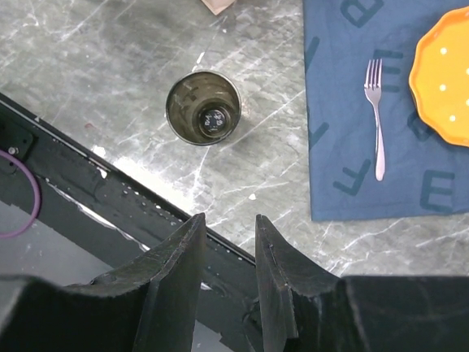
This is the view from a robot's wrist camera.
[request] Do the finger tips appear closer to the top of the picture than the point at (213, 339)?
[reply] Yes.
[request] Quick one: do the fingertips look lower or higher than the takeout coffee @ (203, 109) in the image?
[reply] The fingertips are lower in the image.
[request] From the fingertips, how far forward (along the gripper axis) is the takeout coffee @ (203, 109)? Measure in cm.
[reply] About 29.8 centimeters.
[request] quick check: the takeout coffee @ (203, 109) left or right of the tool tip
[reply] Pretty sure it's left.
